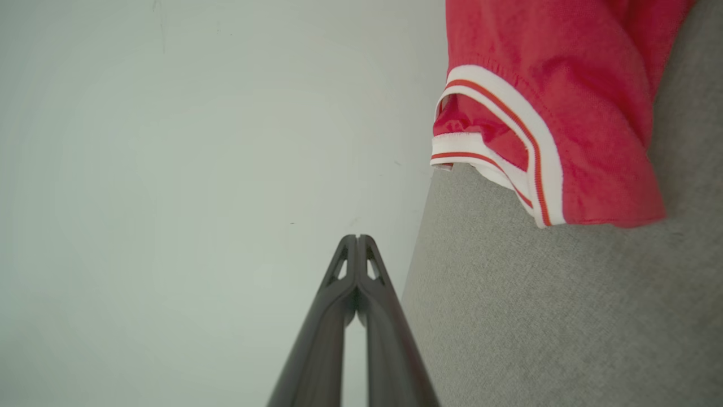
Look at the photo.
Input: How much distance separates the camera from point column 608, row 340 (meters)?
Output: Estimated at 0.139 m.
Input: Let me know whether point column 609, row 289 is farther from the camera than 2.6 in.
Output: Yes.
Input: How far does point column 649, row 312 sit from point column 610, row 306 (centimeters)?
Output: My estimate is 1.9 cm.
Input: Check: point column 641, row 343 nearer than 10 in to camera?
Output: Yes.
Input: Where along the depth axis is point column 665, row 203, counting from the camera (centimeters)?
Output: Roughly 11.4 cm from the viewpoint.
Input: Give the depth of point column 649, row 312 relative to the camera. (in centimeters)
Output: I'd say 11.9 cm.
